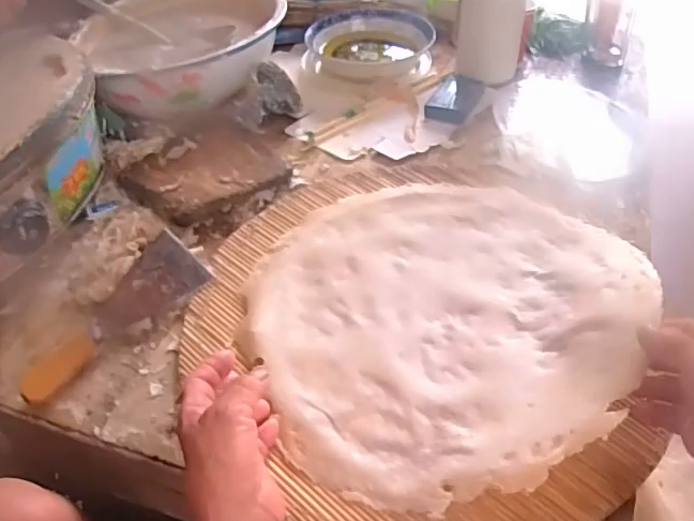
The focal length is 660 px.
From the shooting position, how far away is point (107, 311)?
22.60 inches

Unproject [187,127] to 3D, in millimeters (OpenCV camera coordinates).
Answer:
(-195, -165, 772)

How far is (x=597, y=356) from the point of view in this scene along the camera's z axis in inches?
18.73

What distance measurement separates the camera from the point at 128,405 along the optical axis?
0.51m

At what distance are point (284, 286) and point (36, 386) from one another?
0.23 meters

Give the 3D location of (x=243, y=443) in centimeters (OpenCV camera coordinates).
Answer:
(-6.1, 10.3, 36.5)

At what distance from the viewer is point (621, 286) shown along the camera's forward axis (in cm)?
51.5

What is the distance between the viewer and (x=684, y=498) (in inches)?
23.01

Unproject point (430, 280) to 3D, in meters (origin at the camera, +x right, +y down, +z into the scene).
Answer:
(0.075, 0.018, 0.586)

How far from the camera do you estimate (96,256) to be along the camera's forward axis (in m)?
0.63

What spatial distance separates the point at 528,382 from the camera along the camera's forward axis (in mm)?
479

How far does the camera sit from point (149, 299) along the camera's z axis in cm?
57.0

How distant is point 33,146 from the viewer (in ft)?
1.82
